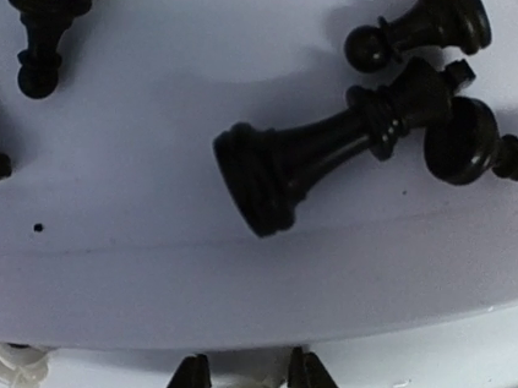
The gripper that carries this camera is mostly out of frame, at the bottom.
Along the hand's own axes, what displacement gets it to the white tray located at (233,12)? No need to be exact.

That's 0 cm to the left, 8 cm up and 1 cm forward.

